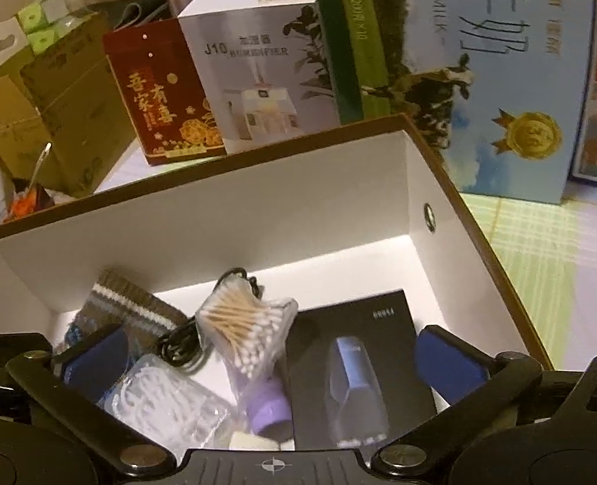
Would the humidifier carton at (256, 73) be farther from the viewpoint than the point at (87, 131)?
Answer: no
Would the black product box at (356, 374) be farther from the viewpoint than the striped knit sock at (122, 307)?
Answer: no
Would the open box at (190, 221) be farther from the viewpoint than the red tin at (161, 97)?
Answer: no
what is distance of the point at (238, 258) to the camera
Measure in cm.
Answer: The depth is 35.1 cm.
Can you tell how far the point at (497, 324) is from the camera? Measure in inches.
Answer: Depth: 7.8 in.
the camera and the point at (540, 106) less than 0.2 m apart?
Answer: no
